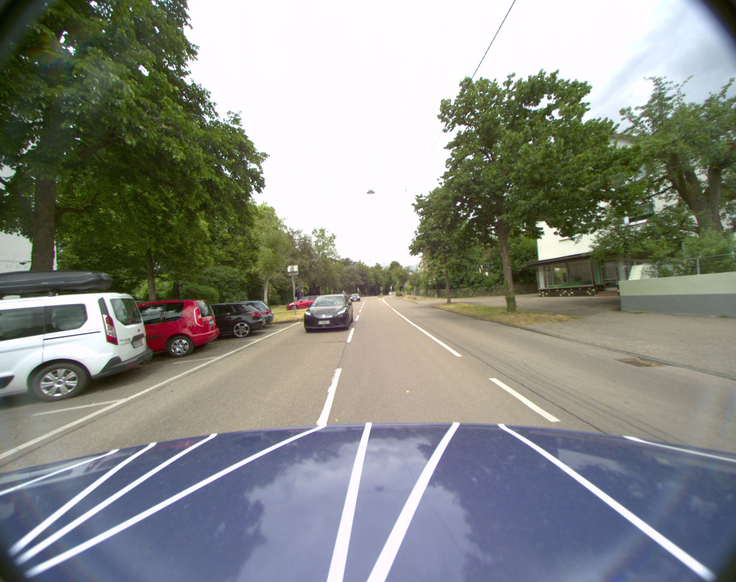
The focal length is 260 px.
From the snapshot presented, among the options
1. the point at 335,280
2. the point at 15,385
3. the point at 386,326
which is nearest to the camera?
the point at 15,385

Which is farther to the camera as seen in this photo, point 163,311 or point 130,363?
point 163,311

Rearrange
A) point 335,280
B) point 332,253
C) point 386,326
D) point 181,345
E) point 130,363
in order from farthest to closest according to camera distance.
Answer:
1. point 335,280
2. point 332,253
3. point 386,326
4. point 181,345
5. point 130,363

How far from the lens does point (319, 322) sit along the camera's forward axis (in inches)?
396

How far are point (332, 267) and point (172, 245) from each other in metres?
34.8

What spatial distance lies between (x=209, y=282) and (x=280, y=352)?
23742mm

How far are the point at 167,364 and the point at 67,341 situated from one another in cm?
296

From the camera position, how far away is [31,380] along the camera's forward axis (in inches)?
169

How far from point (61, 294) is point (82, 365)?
1312 millimetres

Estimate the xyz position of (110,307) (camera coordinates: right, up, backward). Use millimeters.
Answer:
(-4870, -263, -4866)

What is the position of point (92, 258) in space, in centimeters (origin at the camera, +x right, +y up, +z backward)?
(-3345, 427, -3119)

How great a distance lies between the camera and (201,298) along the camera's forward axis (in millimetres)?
23614

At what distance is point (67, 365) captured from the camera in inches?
171

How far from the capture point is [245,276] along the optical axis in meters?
30.1

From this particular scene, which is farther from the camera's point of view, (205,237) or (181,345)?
(205,237)

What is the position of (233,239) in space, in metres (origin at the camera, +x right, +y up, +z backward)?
(-16.51, 6.56, -31.42)

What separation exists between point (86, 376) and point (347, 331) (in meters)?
7.42

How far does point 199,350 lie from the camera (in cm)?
738

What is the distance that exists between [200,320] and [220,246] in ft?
93.2

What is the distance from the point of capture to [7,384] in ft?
13.2

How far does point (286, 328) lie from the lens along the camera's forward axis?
1294 centimetres

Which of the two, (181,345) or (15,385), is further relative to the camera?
(181,345)

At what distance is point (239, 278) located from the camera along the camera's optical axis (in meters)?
29.6
